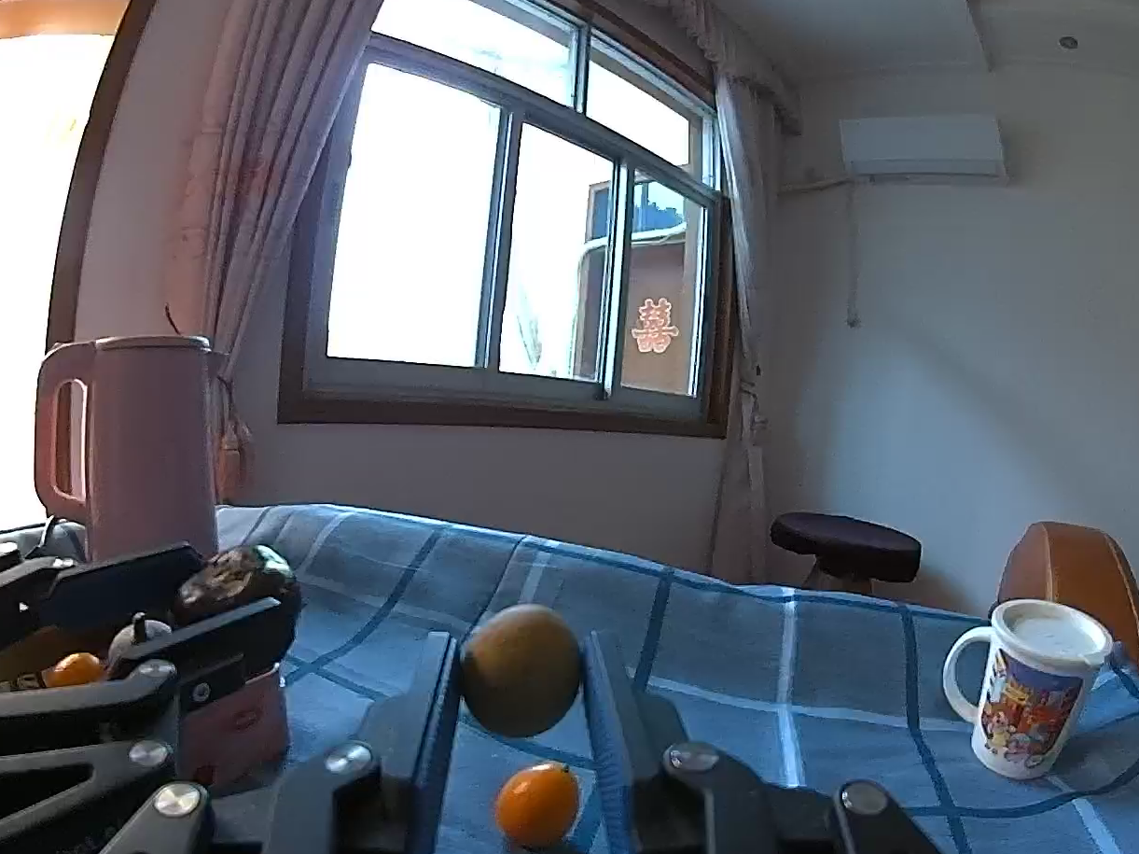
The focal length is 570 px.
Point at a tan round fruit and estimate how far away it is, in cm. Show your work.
Location: (520, 664)
Opposite edges: (520, 605), (520, 736)
Size in the image = 736 - 605 = 131 px
True size ~ 2.8 cm
Depth = focal length * true size / size in the image = 570 * 2.8 / 131 = 12.2 cm
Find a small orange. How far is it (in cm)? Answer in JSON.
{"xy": [534, 811], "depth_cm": 21.2}
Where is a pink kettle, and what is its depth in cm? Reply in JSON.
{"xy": [146, 419], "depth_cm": 41.8}
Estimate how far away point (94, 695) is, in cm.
8.6
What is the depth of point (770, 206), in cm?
217.4
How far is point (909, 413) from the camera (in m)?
1.98
